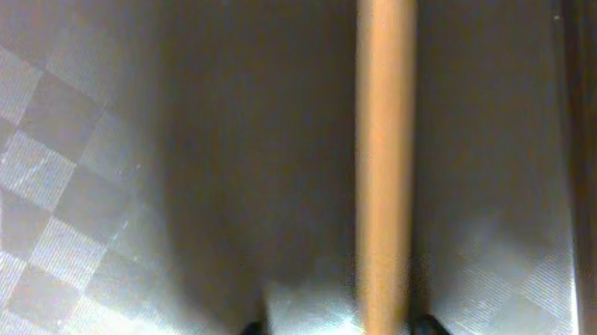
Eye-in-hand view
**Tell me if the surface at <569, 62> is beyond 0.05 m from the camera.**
yes

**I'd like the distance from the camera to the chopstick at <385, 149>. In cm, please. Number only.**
8.5

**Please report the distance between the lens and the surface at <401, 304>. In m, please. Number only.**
0.094

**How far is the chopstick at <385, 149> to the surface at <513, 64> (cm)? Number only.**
2.9

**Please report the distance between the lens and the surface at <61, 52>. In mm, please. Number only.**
90

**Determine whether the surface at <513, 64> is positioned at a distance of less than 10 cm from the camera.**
yes

